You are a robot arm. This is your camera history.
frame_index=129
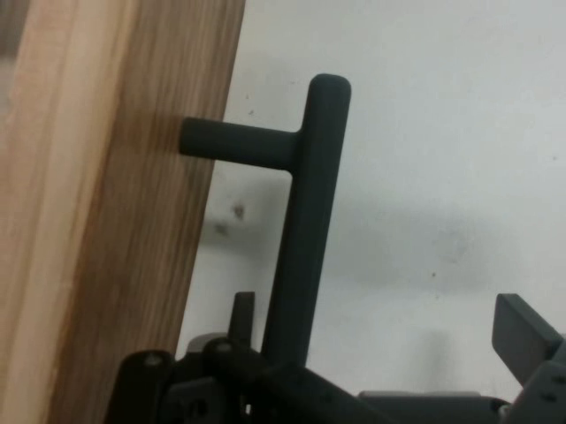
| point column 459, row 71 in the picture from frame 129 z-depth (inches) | 9.8 |
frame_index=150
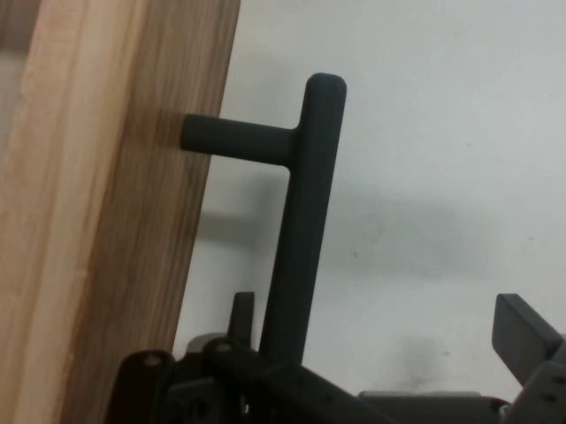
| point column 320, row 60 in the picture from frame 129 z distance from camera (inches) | 10.1 |
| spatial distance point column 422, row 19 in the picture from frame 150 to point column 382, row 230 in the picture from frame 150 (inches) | 4.2 |
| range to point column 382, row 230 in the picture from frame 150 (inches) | 10.0 |
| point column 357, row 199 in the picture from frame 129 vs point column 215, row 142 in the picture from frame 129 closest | point column 215, row 142 in the picture from frame 129 |
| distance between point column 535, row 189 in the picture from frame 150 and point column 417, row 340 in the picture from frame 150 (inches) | 3.5 |
